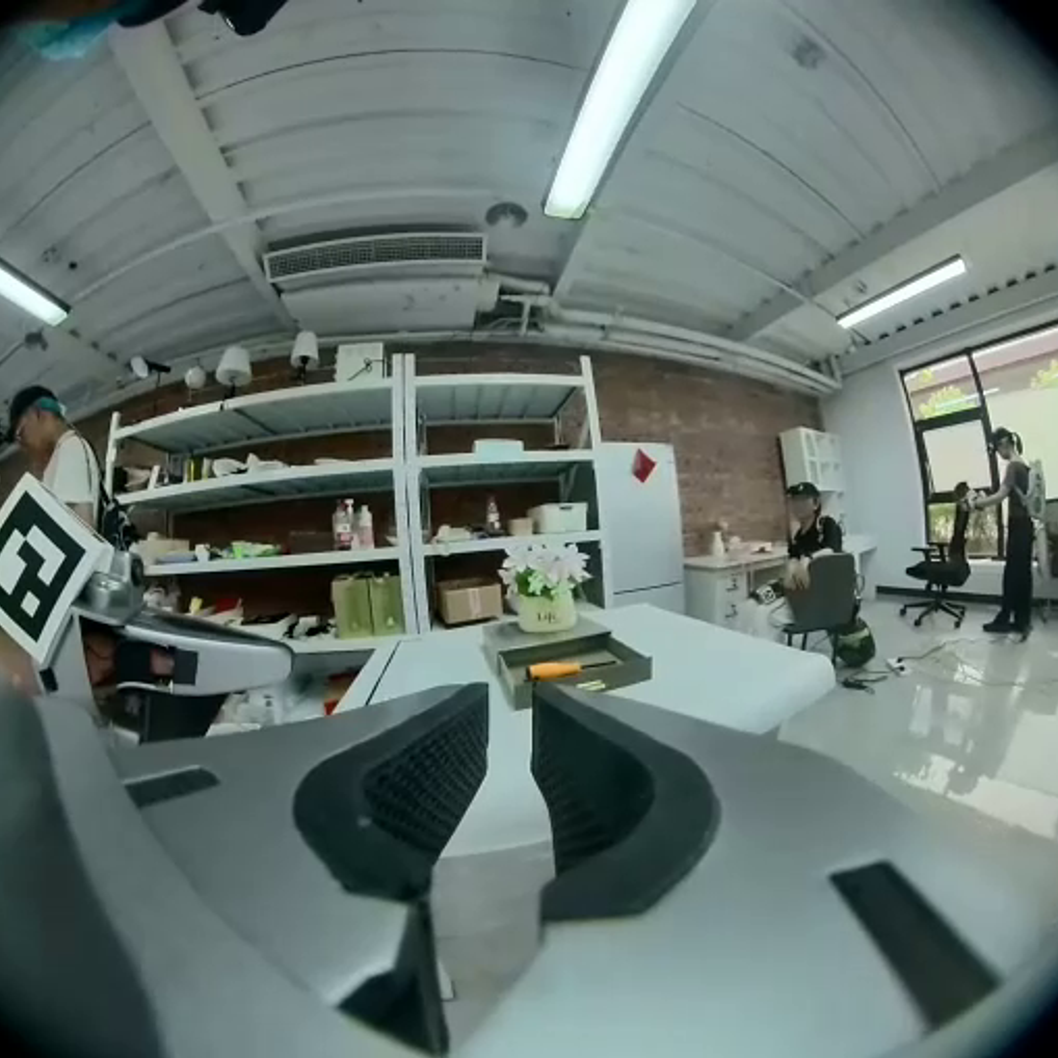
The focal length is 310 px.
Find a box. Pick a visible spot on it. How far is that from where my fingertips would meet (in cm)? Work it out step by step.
Where the fingertips would meet: pixel (490, 680), depth ≈ 10.7 cm
Box: pixel (468, 599), depth ≈ 146.6 cm
Forward = object depth - fingertip depth = 146.6 - 10.7 = 135.9 cm
Right of the fingertips ≈ -19.0 cm
Down from the fingertips ≈ 26.3 cm
Distance = √(forward² + right² + down²) = √(135.9² + (-19.0)² + 26.3²) = 139.7 cm
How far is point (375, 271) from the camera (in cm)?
141.6
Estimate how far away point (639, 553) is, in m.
1.692
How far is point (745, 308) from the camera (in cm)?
210.2
